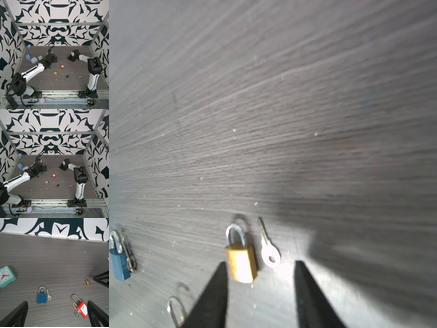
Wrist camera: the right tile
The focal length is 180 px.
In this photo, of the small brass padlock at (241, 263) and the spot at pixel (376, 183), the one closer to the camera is the spot at pixel (376, 183).
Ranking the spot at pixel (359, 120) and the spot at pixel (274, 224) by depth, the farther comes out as the spot at pixel (274, 224).
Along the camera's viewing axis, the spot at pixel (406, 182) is 8cm out.
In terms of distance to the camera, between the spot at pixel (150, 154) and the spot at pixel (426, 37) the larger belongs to the spot at pixel (150, 154).
